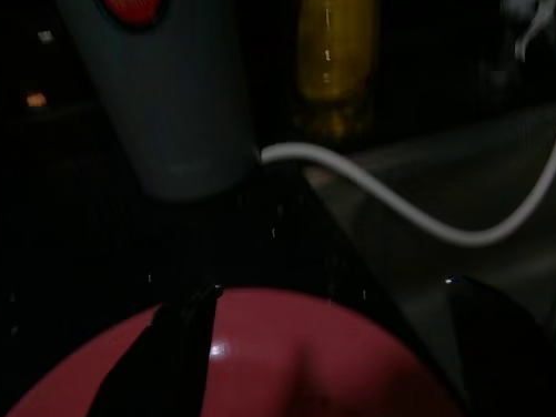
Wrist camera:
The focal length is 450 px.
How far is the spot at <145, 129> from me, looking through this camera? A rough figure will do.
33 centimeters.
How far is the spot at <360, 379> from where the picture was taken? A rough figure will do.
20 centimeters.
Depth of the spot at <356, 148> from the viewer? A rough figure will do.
42 centimeters.
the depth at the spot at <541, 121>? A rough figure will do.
45 centimeters.
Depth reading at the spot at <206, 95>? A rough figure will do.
31 centimeters.
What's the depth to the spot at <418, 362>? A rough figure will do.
19 centimeters.
